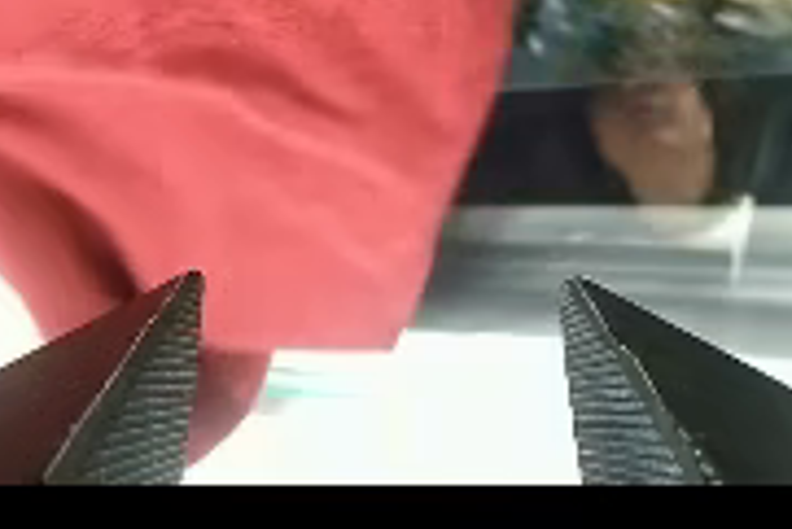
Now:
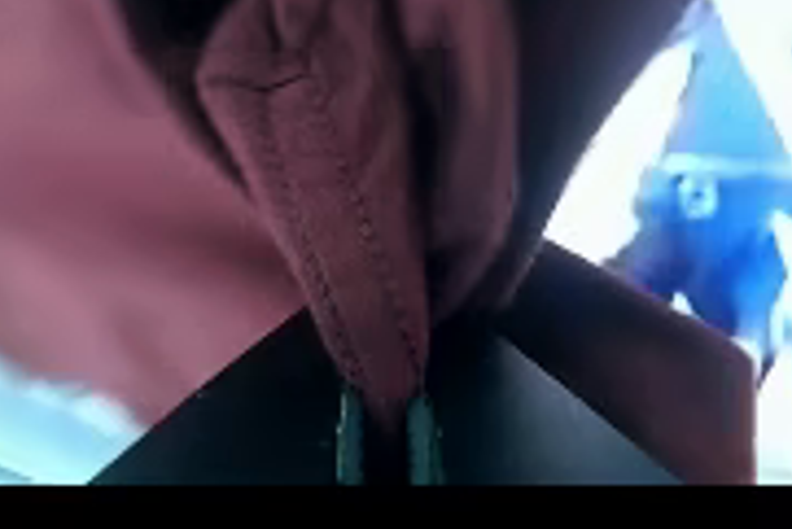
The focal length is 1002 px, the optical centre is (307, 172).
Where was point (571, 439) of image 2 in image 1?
on the gripper
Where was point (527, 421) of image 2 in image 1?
on the gripper
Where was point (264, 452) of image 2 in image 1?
on the gripper
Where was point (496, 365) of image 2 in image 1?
on the gripper
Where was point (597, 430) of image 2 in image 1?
on the gripper
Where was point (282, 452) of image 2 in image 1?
on the gripper
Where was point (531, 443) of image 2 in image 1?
on the gripper
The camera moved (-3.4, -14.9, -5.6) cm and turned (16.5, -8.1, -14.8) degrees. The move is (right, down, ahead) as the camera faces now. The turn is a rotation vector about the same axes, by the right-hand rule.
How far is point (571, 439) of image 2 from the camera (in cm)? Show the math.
Same point in image 1: it moves with the camera, so can't triangulate
Estimated depth ≈ 11.2 cm
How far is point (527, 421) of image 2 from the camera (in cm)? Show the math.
Same point in image 1: it moves with the camera, so can't triangulate
Estimated depth ≈ 11.7 cm
